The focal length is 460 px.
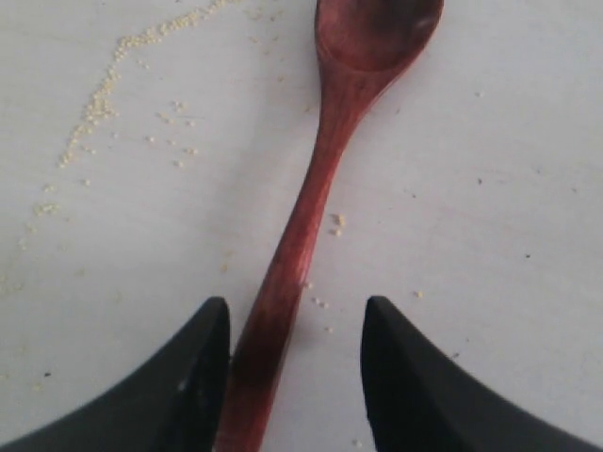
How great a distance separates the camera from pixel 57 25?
180 millimetres

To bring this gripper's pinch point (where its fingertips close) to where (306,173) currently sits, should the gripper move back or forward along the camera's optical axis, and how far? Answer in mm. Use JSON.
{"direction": "forward", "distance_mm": 27}

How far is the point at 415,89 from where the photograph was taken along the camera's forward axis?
16.1cm

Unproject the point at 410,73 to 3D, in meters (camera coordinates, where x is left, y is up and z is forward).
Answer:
(-0.039, 0.046, 0.163)

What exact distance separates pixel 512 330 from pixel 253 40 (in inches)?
5.13

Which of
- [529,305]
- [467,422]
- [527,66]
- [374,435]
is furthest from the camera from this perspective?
[527,66]

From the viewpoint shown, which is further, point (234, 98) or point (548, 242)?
point (234, 98)

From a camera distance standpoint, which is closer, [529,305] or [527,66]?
[529,305]

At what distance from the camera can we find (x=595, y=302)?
136 millimetres

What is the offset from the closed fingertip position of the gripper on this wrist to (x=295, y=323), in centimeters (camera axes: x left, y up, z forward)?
(0.1, -0.3, 2.0)

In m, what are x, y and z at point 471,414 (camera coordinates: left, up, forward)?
(-0.026, -0.032, 0.071)

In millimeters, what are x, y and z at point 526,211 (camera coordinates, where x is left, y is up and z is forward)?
(-70, -1, 146)

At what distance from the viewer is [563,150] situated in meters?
0.151

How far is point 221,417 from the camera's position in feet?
0.396

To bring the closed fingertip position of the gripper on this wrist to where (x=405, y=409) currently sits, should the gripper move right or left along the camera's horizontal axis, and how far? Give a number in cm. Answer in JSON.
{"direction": "right", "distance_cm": 2.0}

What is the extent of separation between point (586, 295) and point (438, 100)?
0.247ft

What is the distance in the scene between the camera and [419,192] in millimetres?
150

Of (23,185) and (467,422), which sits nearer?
(467,422)

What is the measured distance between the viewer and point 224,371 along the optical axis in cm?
11.2

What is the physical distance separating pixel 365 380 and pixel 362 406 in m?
0.023

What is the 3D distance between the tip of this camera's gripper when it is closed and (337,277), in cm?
2.8

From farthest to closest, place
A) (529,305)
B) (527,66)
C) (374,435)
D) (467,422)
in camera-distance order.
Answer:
(527,66), (529,305), (374,435), (467,422)

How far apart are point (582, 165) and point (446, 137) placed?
0.043m

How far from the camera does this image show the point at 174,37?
0.574 ft

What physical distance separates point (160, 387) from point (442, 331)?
89 mm

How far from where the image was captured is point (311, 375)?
13.6cm
